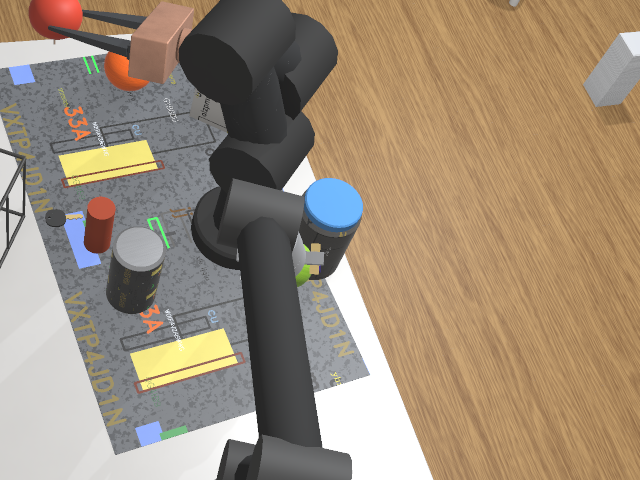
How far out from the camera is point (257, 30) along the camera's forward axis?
1117 mm

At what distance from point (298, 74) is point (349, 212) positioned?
0.210 m

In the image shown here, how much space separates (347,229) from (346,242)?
1.34 inches

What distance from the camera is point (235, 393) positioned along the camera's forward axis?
1300mm

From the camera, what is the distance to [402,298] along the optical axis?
246.9 centimetres

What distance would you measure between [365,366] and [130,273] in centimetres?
35.5

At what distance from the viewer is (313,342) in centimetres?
137.1

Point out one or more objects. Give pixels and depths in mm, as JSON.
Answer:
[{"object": "key", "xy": [59, 217], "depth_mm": 1371}, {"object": "cylinder", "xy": [99, 225], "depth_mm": 1301}]

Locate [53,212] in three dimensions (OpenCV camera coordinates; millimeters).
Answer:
(-369, -38, 1372)

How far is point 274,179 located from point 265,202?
21.2 cm

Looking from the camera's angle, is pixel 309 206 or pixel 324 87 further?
pixel 324 87

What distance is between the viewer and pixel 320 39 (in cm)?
125.7

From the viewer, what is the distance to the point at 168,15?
4.198 ft

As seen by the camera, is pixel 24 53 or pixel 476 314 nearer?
pixel 24 53

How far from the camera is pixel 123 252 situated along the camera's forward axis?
123.0 cm

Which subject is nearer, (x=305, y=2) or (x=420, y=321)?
(x=420, y=321)

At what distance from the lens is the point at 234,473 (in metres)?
1.050

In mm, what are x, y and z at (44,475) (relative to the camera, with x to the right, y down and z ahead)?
(-328, 281, 1182)
